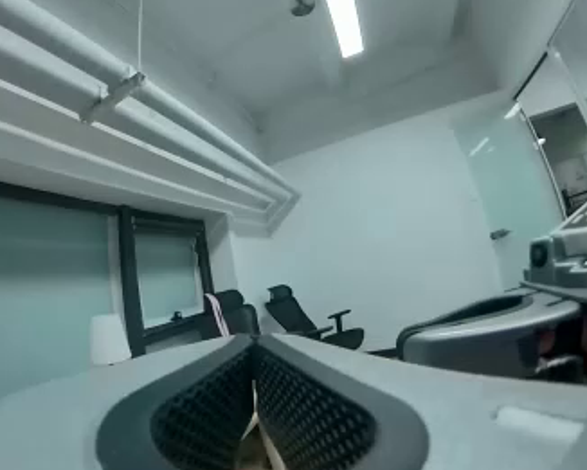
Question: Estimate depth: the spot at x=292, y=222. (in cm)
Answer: Around 297 cm.

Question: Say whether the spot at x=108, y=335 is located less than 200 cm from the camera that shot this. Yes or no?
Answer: Yes.

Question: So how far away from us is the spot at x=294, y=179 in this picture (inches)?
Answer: The camera is 117 in from the spot at x=294, y=179.

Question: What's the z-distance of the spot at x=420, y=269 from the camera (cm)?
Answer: 258 cm or so.

